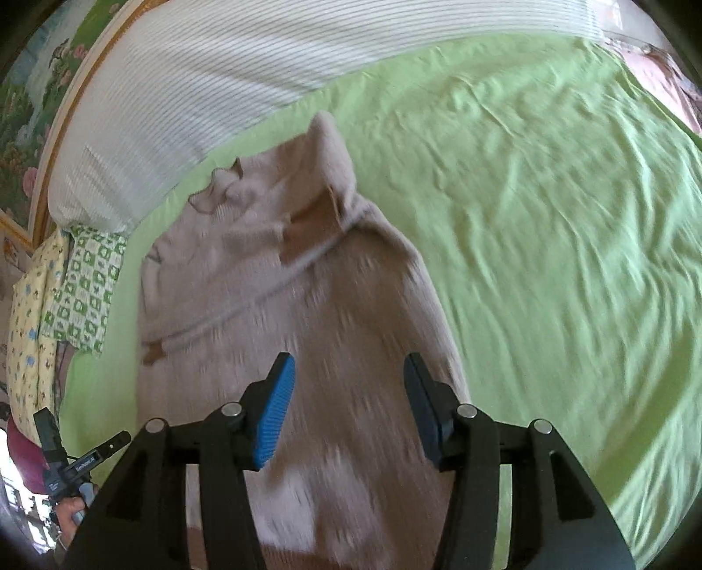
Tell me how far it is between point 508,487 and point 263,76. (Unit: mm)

546 millimetres

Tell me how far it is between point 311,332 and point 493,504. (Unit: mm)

206 millimetres

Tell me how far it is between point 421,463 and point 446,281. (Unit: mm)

129 millimetres

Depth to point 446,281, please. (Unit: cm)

19.0 centimetres

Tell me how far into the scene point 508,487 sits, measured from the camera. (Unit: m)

0.113 metres

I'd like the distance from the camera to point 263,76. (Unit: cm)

30.4 centimetres

